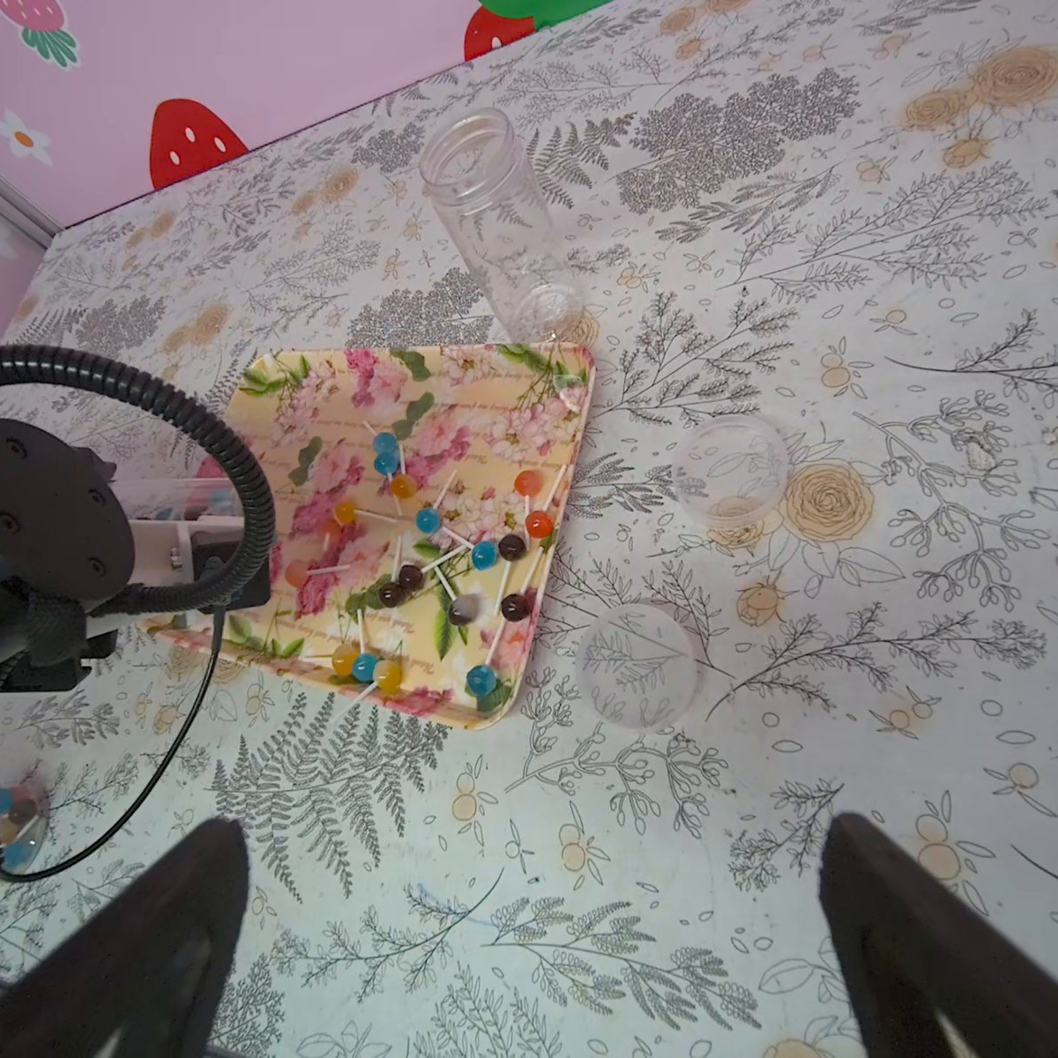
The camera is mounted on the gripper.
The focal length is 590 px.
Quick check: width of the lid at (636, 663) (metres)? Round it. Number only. 0.06
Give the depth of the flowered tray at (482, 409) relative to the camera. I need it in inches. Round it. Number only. 15
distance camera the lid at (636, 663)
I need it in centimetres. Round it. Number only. 29
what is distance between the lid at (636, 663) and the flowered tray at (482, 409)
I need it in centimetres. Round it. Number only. 18
